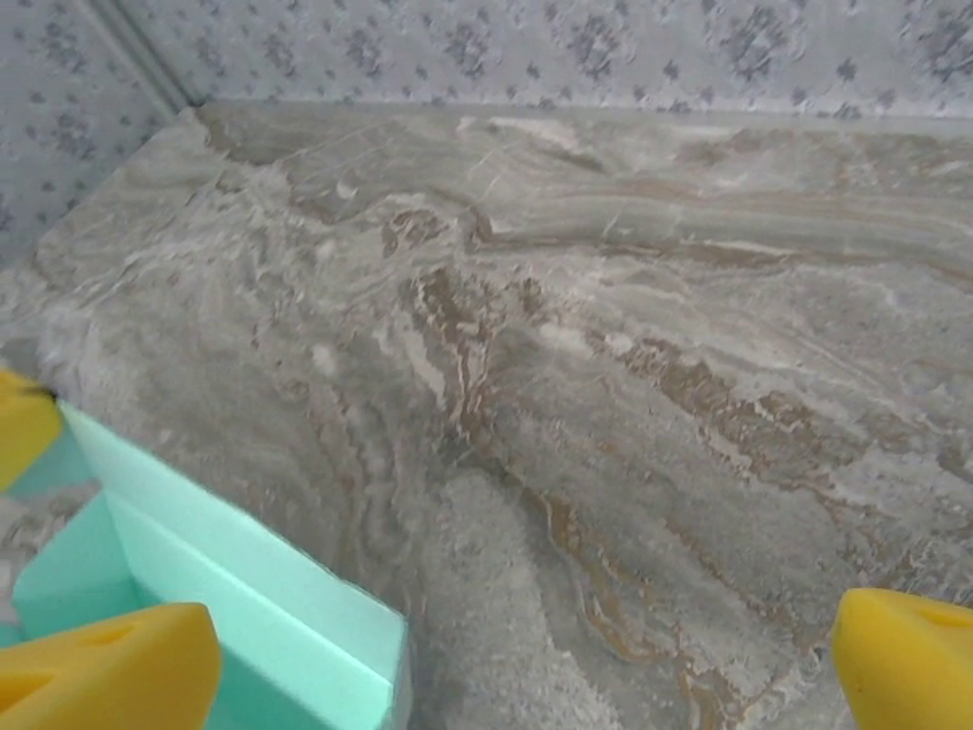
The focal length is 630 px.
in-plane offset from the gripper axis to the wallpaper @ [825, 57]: 19.5 centimetres to the right / 9.3 centimetres up
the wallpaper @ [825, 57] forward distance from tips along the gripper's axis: 37.6 centimetres
